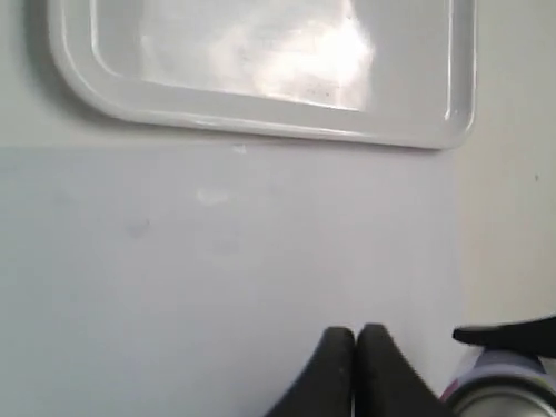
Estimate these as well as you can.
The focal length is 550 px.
**Question:** 80 mm forward along the gripper axis — would that still leave it short of the paper at x=222, y=246?
**Answer:** Yes.

**Question:** Side offset from my fingertips to the paper at x=222, y=246? Report lengths in millimeters.
**Answer:** Left 68 mm.

